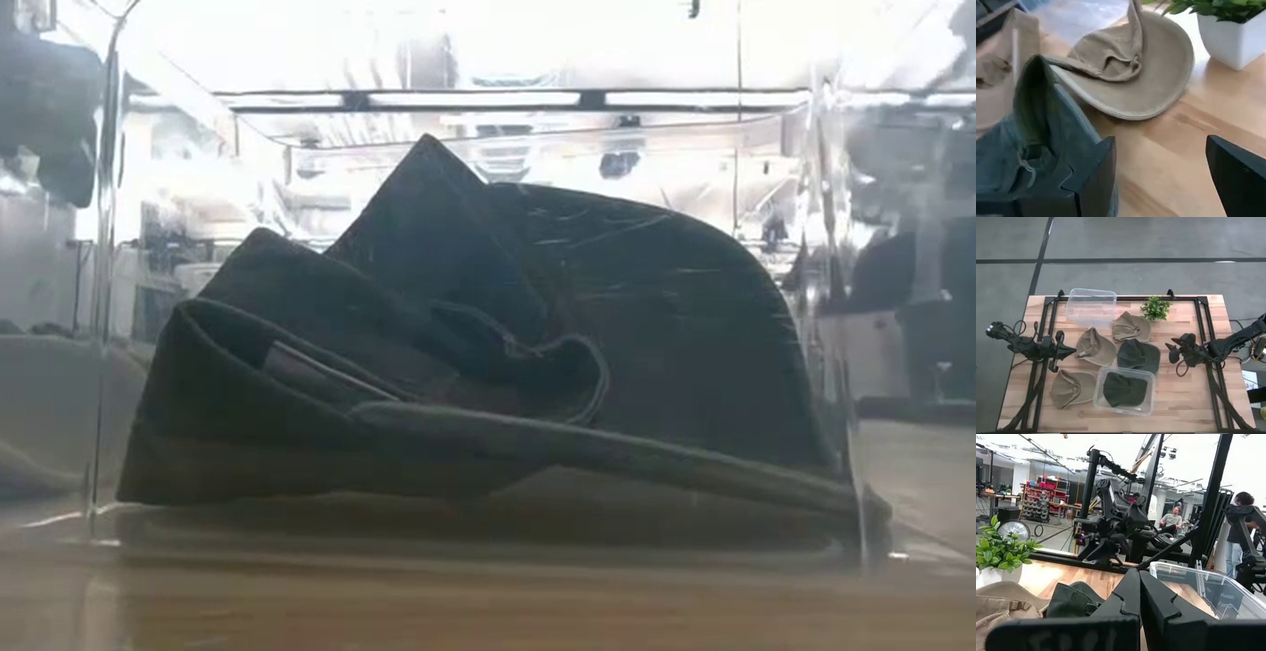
gap between jaw tips and the loose dark green hat @ (1011, 151)?
A) 13.7 cm B) 22.6 cm C) 5.0 cm D) 8.3 cm
B) 22.6 cm
